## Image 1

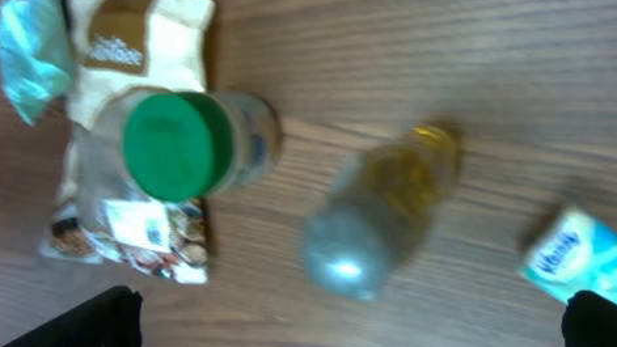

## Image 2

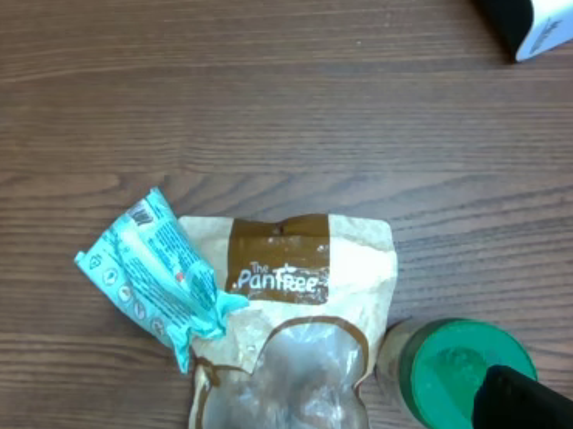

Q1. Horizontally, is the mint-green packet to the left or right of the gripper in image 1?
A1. right

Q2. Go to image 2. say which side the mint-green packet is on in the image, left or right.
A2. left

